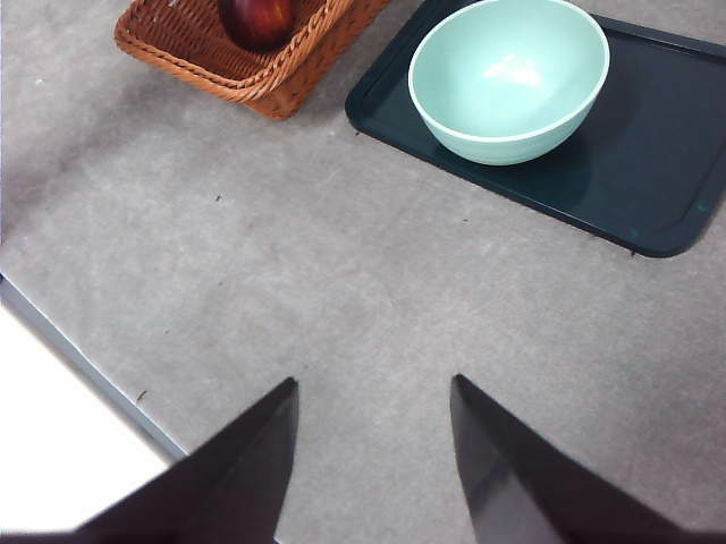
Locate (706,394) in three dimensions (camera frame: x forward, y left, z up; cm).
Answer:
(26.7, -17.3, -6.5)

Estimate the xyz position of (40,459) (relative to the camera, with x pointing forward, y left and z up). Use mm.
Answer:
(348, 225, -129)

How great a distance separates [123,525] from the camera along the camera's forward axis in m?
0.068

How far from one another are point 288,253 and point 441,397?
0.150 metres

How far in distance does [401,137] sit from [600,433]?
0.238 meters

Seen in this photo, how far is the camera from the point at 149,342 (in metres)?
0.366

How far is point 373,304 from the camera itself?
1.097 feet

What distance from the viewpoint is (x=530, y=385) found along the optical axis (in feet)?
0.950

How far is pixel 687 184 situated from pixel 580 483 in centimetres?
29.9

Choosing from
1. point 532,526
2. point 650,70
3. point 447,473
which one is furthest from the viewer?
point 650,70

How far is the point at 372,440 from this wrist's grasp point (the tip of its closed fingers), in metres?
0.189

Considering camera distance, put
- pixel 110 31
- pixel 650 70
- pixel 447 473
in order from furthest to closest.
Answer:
pixel 110 31, pixel 650 70, pixel 447 473

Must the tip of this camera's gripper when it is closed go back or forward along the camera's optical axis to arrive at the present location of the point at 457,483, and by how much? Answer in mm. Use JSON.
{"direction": "forward", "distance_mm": 155}

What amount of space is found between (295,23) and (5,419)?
39.6 cm

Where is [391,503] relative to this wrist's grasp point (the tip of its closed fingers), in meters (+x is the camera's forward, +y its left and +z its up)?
(0.159, -0.010, -0.099)

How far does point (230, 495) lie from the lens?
0.080m

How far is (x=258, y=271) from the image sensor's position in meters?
0.368

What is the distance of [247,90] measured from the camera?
0.362 m

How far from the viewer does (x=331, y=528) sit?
11.18 inches

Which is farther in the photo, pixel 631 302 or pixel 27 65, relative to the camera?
pixel 27 65

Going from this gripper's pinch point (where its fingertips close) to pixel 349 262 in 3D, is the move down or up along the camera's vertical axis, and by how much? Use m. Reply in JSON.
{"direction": "up", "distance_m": 0.035}

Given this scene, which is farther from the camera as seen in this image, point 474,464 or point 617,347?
point 617,347

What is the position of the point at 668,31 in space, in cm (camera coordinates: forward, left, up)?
(36.9, -21.4, 17.3)

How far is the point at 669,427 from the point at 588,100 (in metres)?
0.181

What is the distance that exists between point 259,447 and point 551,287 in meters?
0.255

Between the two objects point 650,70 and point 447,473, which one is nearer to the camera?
point 447,473

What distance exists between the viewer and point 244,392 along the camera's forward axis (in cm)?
33.1
